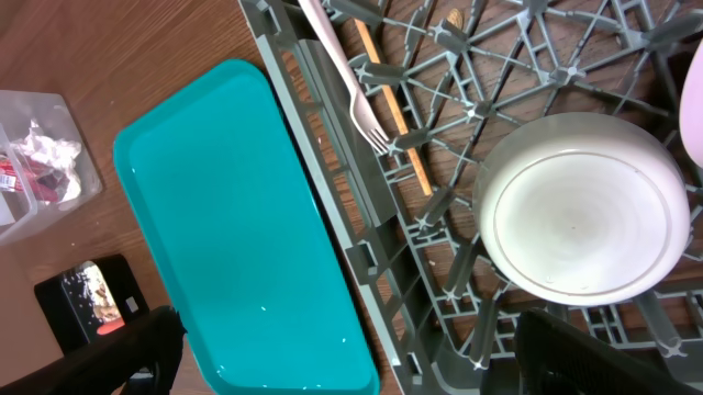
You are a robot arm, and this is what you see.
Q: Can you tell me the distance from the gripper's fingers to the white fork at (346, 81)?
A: 0.237 meters
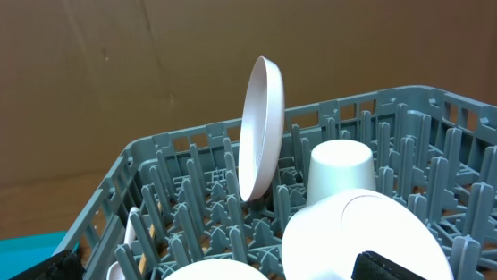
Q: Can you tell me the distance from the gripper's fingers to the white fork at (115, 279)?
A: 0.270 meters
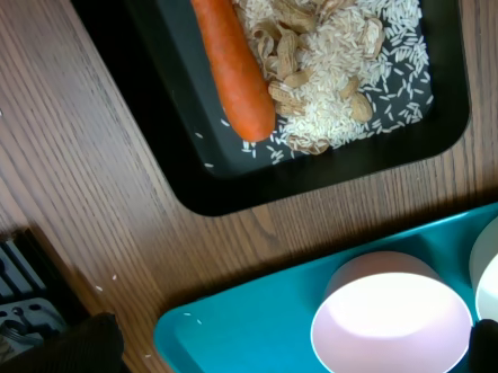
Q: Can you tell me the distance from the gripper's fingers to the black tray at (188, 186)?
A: 0.176 meters
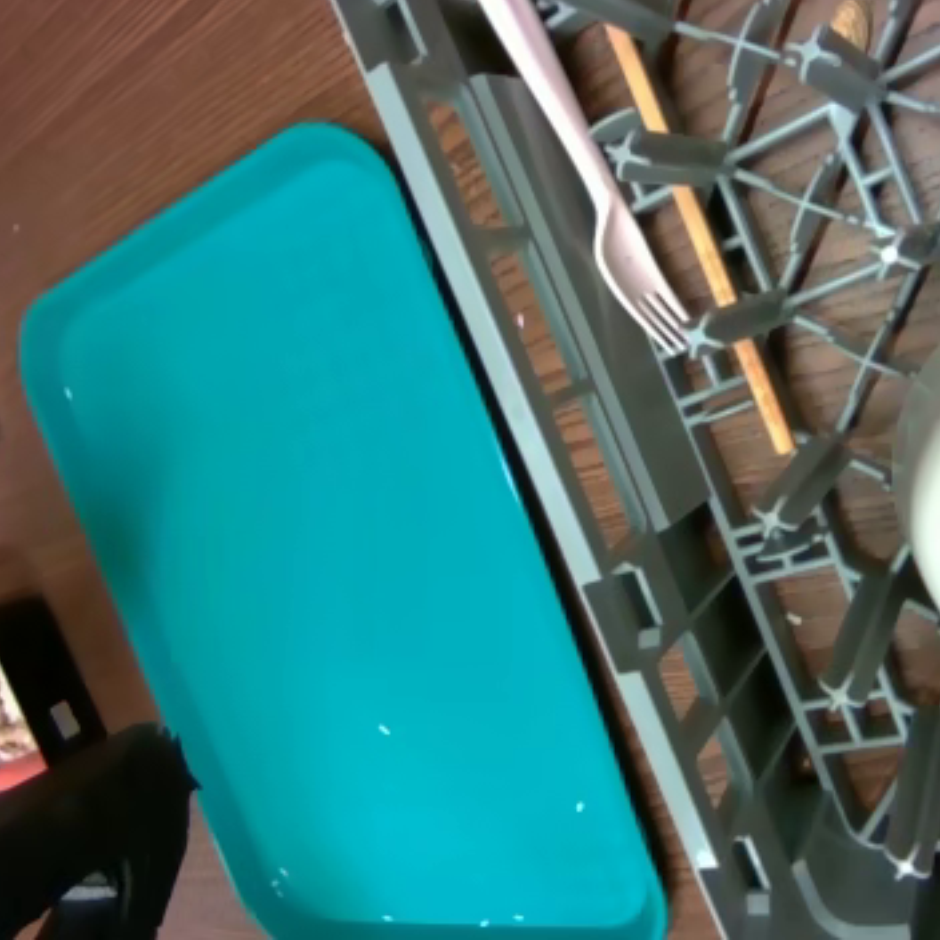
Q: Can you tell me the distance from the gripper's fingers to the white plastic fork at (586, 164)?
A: 0.238 meters
